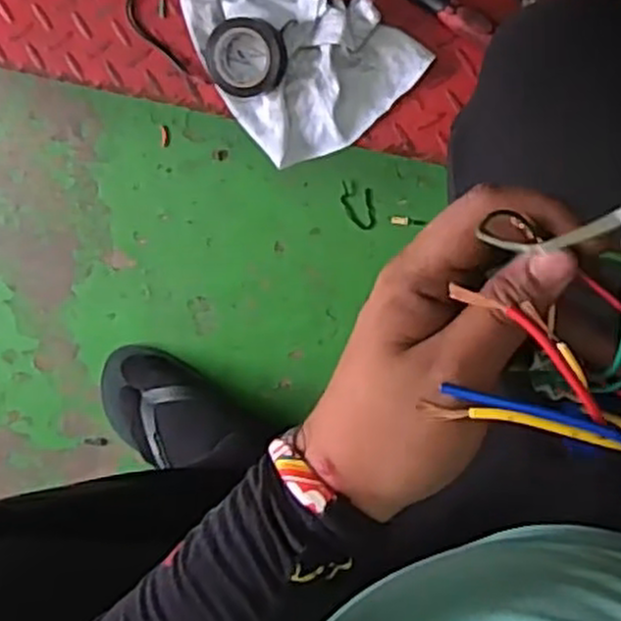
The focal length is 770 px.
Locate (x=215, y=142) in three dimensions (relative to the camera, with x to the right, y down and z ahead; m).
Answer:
(-0.095, -0.168, 0.772)

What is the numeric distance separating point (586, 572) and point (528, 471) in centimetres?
7.3

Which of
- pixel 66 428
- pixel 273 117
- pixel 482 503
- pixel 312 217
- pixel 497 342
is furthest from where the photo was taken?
pixel 66 428

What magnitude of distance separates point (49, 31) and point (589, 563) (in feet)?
1.860

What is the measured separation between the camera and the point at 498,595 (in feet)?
1.021

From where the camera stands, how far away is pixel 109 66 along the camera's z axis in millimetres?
630

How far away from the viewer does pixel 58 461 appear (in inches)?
34.50

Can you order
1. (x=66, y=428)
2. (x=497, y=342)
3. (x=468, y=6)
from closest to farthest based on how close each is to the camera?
(x=497, y=342), (x=468, y=6), (x=66, y=428)

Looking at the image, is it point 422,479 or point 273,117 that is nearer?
point 422,479

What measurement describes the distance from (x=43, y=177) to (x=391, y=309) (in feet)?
2.095

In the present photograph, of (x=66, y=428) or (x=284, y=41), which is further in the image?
(x=66, y=428)

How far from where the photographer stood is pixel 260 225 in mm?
777

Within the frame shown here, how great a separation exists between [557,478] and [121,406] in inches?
20.81

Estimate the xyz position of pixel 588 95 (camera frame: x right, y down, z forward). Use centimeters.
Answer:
(15.7, -12.2, 42.0)

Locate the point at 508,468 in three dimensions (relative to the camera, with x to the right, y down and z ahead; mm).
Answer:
(100, 79, 390)

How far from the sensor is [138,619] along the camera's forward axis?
11.99 inches

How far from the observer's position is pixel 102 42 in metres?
0.629

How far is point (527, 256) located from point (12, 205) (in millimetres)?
696

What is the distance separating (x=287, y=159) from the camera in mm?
613

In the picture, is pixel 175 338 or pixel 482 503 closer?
pixel 482 503

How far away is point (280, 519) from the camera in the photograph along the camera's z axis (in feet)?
0.949

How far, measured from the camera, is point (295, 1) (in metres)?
0.579
